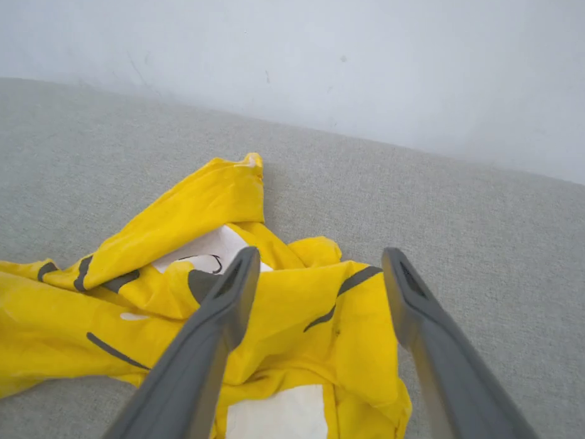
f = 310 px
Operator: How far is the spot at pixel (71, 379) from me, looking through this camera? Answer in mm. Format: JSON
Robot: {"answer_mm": 207}
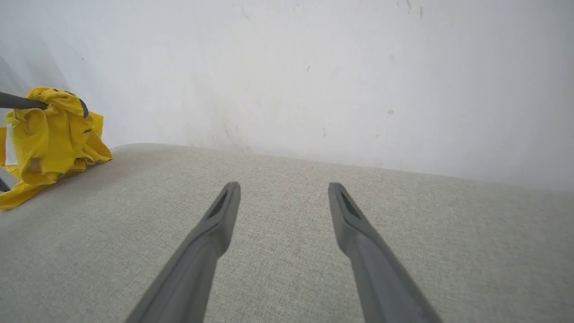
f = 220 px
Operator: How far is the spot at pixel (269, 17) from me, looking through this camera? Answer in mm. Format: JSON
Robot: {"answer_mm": 407}
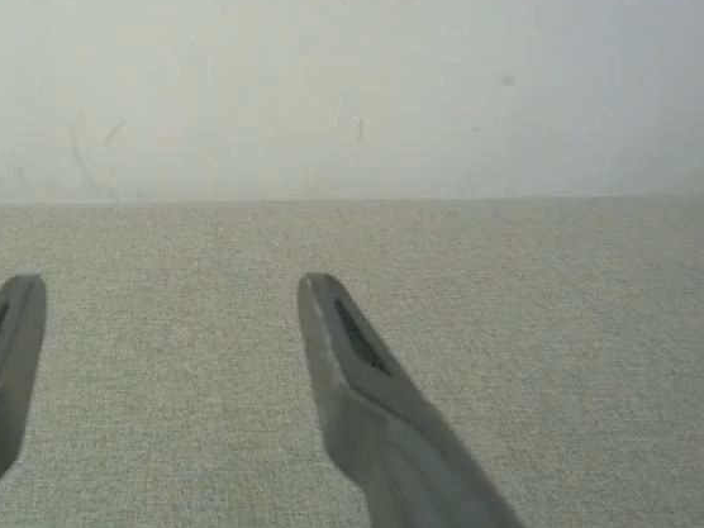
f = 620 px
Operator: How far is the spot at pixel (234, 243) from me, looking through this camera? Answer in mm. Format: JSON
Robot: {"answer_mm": 394}
